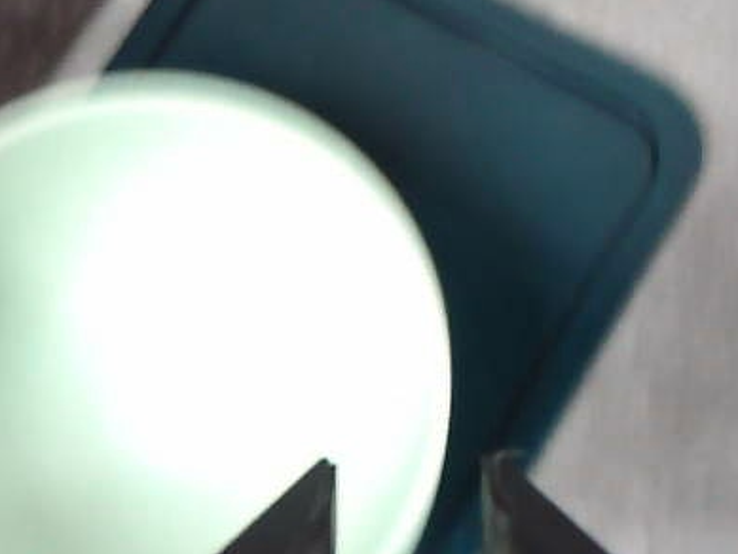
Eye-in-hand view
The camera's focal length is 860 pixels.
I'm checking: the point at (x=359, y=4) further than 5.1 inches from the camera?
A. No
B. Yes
B
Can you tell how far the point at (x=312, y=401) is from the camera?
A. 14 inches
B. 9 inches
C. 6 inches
B
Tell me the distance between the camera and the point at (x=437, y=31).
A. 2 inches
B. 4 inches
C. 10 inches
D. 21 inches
C
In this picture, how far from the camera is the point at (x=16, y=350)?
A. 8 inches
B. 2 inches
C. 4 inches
A
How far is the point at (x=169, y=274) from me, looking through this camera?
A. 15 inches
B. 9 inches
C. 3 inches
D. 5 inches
B
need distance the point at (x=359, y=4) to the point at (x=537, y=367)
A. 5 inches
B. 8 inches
A
